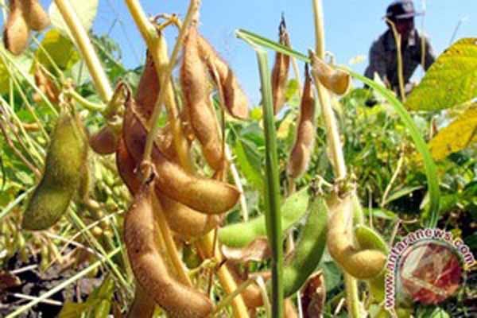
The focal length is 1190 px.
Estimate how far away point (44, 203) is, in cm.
39.9
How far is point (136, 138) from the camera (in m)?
0.379
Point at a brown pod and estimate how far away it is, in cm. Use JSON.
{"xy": [199, 102], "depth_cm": 39.6}
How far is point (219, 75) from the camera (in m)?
0.420
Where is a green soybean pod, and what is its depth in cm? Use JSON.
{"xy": [58, 175], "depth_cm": 40.1}
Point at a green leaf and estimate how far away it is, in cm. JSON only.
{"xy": [391, 101], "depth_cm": 42.3}
